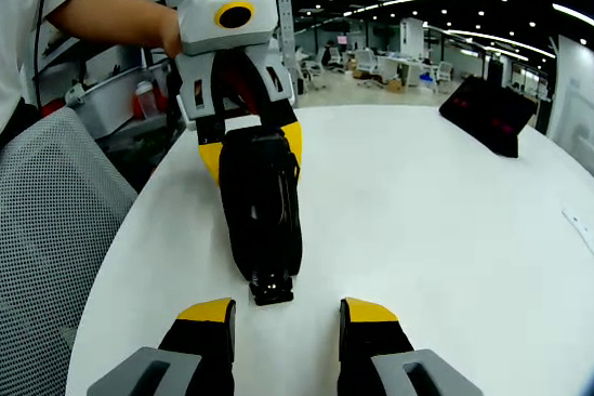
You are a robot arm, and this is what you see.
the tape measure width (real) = 0.05 meters
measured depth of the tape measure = 0.13 meters
